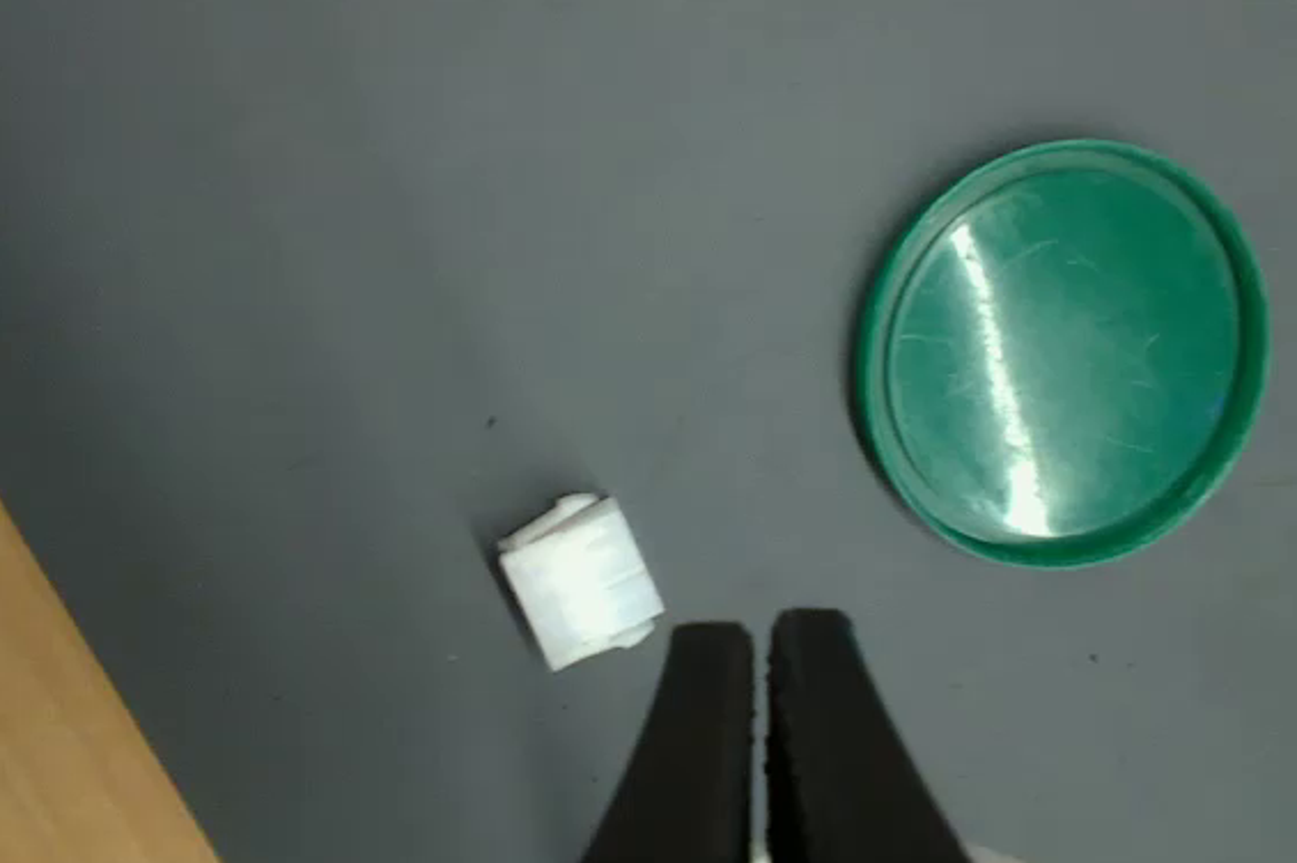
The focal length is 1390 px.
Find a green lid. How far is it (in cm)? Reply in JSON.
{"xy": [1061, 375], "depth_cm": 28.1}
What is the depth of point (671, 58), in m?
0.26
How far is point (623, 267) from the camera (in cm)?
26.3
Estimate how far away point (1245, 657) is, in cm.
30.2
